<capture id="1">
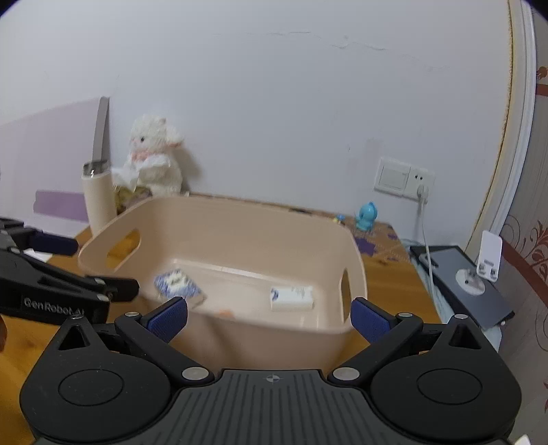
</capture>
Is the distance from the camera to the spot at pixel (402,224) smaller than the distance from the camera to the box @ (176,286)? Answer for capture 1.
no
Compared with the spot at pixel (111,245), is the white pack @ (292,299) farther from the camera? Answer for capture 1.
yes
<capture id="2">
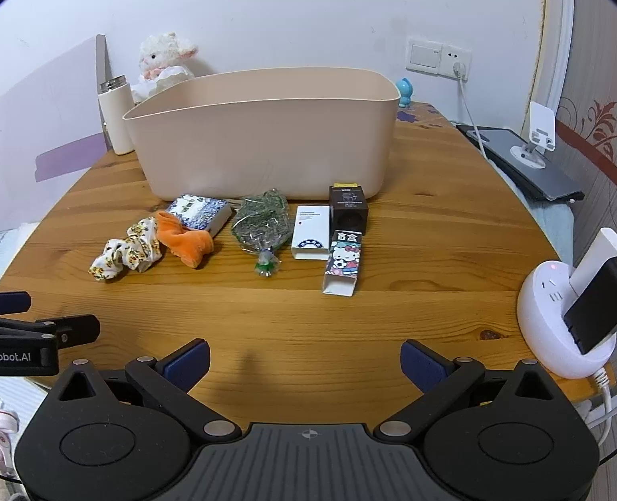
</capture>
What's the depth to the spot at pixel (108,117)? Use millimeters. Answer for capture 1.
about 604 mm
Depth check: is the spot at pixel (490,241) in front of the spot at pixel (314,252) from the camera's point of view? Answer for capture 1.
no
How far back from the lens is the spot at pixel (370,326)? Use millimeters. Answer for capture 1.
about 108 mm
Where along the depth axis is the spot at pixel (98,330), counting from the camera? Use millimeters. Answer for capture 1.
about 74 mm
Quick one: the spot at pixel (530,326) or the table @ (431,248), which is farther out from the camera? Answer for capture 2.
the table @ (431,248)
